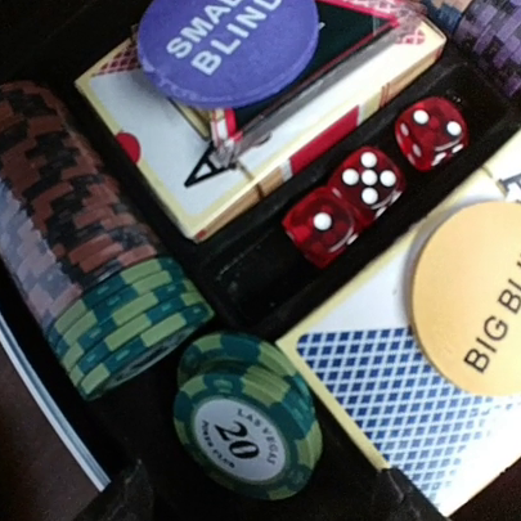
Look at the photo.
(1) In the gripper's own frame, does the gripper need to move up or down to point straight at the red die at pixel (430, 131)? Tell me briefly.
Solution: The gripper should go up.
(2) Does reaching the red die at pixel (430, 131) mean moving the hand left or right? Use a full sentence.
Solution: The red die at pixel (430, 131) is positioned to the gripper's right.
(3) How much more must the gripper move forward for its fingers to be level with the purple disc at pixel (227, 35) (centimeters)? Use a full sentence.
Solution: The forward distance from the fingertips along the tool axis to the purple disc at pixel (227, 35) is 4.7 centimeters.
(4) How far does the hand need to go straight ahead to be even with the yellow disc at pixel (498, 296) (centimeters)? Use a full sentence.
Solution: The axial distance from the jaws to the yellow disc at pixel (498, 296) is 1.7 centimeters.
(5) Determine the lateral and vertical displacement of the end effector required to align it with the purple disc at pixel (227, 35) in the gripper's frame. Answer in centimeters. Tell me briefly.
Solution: Move 0.9 centimeters to the left and 9.9 centimeters up.
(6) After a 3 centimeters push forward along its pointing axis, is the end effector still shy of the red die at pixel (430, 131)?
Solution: yes
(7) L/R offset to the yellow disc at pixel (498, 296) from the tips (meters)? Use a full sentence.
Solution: Seen from the wrist camera, the yellow disc at pixel (498, 296) is offset from the fingertips by 0.055 meters to the right.
